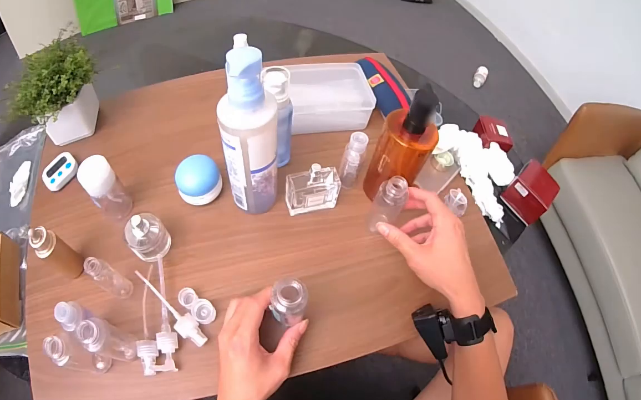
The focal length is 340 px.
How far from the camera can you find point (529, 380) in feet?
3.21

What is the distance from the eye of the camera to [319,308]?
16.28 inches

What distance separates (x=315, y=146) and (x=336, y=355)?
0.32 m

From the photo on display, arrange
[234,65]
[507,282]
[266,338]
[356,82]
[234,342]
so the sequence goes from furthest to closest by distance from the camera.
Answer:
[356,82] → [507,282] → [266,338] → [234,342] → [234,65]

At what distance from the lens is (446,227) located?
37.7cm

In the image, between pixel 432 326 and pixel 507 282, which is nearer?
pixel 432 326

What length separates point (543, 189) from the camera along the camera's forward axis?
50.9 centimetres

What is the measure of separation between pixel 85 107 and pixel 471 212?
0.72 m

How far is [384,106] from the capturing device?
56.1cm

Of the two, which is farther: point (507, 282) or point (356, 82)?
point (356, 82)

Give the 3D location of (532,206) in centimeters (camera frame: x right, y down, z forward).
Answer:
(37.1, 0.0, 51.8)

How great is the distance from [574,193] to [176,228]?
1.19 metres

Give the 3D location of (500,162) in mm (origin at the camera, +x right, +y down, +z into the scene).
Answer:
(345, -81, 595)

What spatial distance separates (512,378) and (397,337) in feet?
3.25

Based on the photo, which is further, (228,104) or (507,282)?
(507,282)

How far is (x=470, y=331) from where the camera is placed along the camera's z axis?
1.131 feet

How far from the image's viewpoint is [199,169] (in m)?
0.45

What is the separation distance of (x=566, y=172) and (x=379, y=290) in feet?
3.23

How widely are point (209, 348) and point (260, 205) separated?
0.649 ft

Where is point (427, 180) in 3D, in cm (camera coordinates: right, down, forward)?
(18.0, -3.6, 56.2)

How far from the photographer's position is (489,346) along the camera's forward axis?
33.8 centimetres

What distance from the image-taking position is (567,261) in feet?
3.38

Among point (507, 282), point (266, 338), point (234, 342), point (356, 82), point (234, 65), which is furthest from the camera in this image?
point (356, 82)
